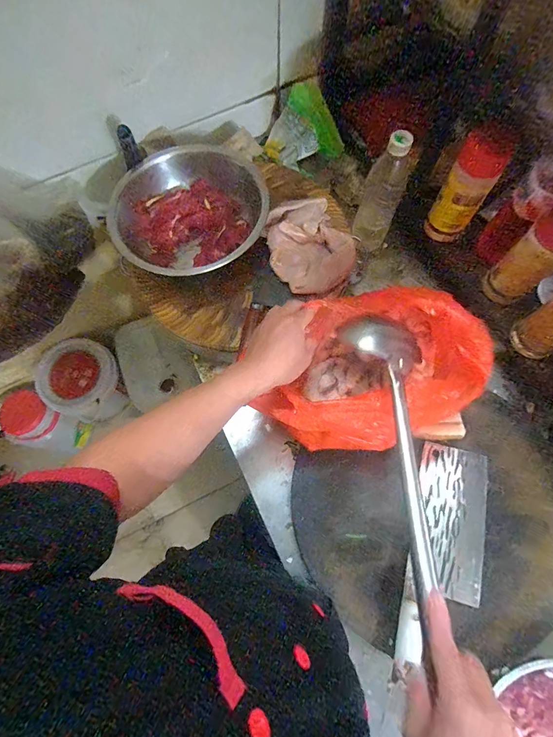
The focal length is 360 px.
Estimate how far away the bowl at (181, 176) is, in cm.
61.2
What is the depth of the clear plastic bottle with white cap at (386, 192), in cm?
61.4
